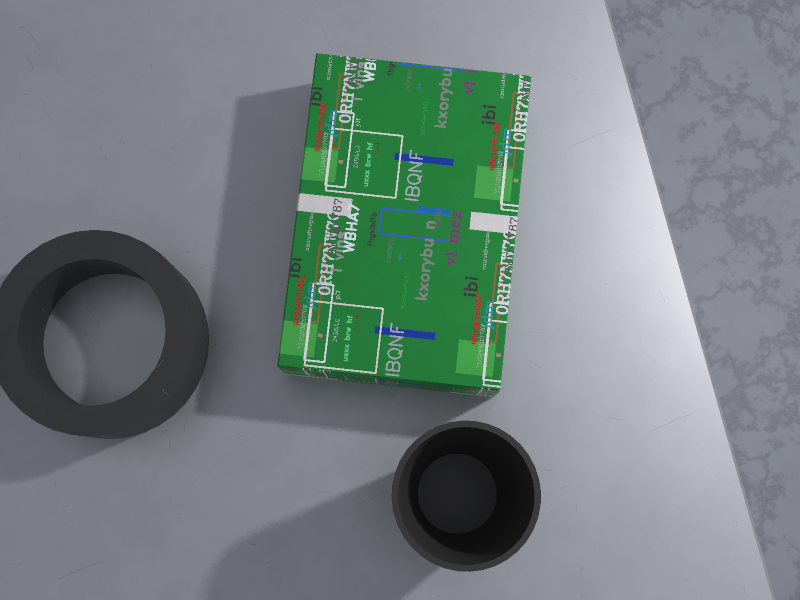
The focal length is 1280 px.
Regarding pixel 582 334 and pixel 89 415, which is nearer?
pixel 89 415

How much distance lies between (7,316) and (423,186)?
8.85 inches

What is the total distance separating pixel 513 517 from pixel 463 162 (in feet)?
0.605

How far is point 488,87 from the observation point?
67.5 cm

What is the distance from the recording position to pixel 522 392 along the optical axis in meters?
0.702

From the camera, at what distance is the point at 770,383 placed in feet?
5.033

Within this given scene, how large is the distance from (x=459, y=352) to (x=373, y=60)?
0.161m

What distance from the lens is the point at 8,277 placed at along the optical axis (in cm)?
66.3

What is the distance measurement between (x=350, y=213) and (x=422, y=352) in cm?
8.1

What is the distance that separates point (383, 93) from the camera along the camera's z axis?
2.214 feet

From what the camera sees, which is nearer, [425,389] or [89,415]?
[89,415]

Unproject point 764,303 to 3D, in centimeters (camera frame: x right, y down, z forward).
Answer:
(44.0, 0.4, 154.8)

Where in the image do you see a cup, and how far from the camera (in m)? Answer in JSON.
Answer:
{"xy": [466, 496], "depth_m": 0.691}

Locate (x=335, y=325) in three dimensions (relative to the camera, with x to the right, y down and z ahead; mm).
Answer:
(-33, 13, 658)

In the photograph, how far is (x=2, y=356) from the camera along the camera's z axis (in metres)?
0.657

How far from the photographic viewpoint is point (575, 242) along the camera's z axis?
0.714m

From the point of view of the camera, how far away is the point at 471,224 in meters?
0.665
